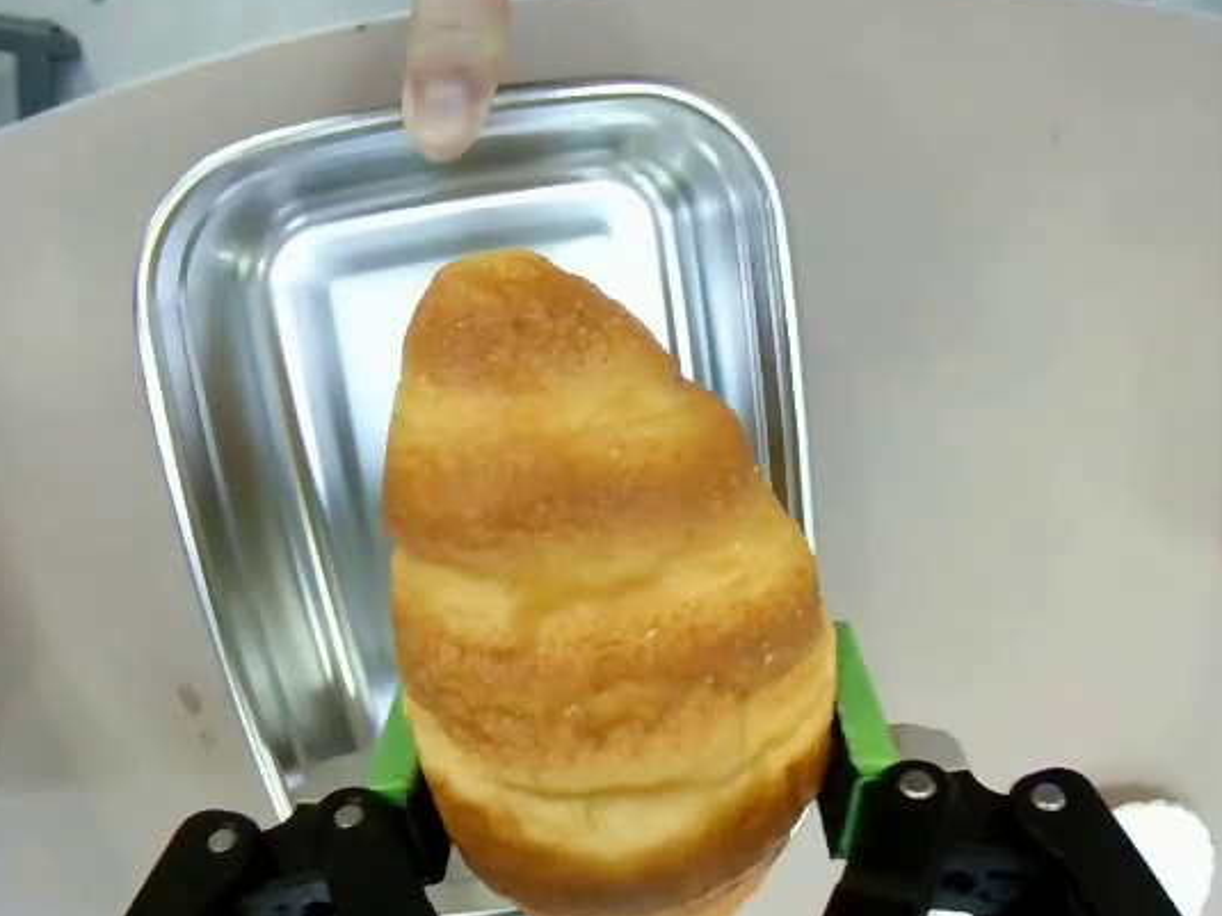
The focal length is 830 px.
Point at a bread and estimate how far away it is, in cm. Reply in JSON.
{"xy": [613, 633], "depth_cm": 9.4}
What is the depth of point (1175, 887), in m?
0.278
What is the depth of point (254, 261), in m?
0.178
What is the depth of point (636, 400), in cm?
9.6
